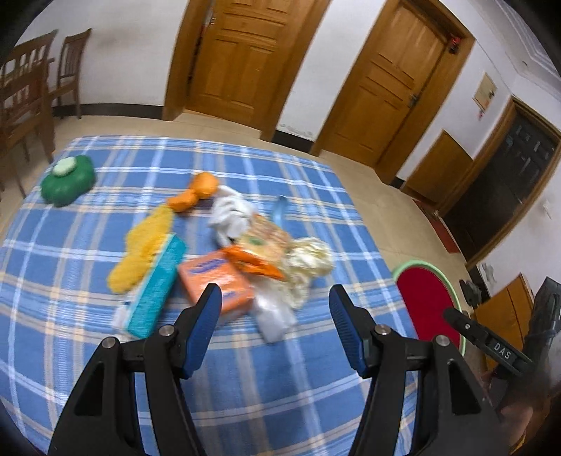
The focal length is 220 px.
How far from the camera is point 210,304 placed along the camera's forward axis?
99 mm

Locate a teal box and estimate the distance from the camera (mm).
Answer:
(158, 291), 132 mm

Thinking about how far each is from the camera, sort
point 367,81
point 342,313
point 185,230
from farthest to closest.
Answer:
1. point 367,81
2. point 185,230
3. point 342,313

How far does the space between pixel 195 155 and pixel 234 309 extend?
27.1 cm

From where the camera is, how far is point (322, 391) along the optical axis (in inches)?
6.08

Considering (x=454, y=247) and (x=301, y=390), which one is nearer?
(x=301, y=390)

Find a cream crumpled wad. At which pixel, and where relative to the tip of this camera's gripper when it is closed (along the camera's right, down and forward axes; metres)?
(309, 267), offset (0.026, -0.005, 0.052)

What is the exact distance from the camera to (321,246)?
18.8cm

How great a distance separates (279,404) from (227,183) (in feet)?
0.917

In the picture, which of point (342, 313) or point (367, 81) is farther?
point (367, 81)

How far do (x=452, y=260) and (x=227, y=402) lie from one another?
7.724ft

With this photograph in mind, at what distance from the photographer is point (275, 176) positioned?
0.353 m

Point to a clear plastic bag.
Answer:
[274,316]

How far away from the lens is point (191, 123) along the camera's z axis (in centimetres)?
156.8

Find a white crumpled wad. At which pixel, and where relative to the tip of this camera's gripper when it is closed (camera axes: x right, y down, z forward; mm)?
[231, 214], offset (-44, -51, 71)

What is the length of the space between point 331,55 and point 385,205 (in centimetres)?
132.7

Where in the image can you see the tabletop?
(70, 351)

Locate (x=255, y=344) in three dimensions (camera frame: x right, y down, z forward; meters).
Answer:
(-0.021, 0.099, 0.171)

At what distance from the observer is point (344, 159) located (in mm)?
2066

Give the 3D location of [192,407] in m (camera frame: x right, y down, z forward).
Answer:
(-0.066, 0.136, 0.115)

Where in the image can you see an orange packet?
(217, 281)

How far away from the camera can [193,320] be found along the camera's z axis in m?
0.080

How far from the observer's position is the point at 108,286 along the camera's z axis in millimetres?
151
